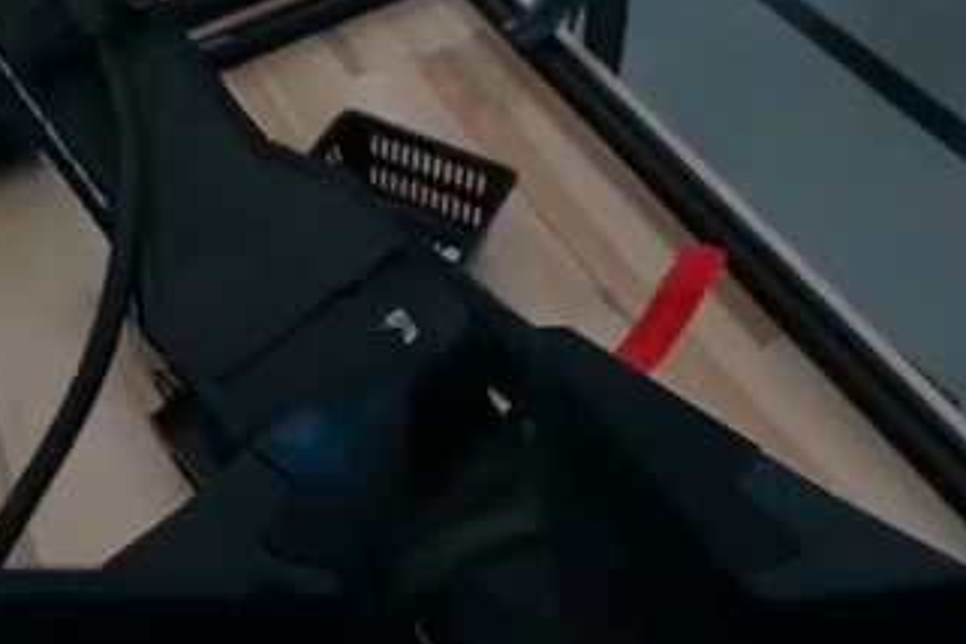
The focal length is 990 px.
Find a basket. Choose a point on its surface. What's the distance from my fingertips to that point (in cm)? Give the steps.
Where the fingertips would meet: pixel (472, 365), depth ≈ 10.9 cm
Basket: pixel (443, 185), depth ≈ 55.2 cm
Ahead = object depth - fingertip depth = 55.2 - 10.9 = 44.3 cm
Right of the fingertips ≈ 2.7 cm
Down from the fingertips ≈ -2.6 cm
Distance = √(ahead² + right² + down²) = √(44.3² + 2.7² + (-2.6)²) = 44.5 cm
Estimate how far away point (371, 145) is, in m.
0.567
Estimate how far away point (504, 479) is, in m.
0.211
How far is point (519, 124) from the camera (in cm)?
62.7
